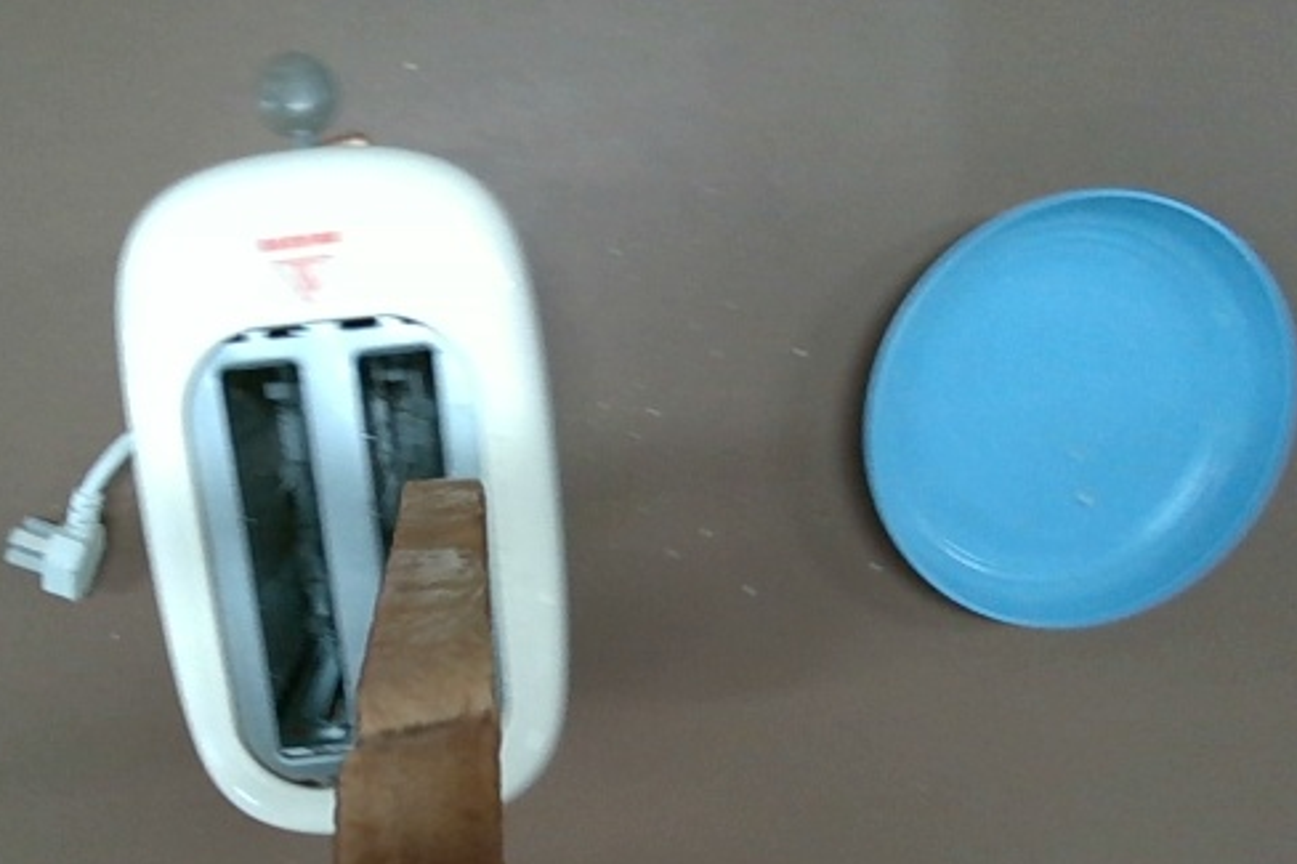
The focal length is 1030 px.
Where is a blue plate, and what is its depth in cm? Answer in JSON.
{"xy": [1080, 416], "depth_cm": 48.0}
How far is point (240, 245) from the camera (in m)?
0.300
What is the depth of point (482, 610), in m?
0.164
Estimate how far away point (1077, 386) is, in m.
0.477
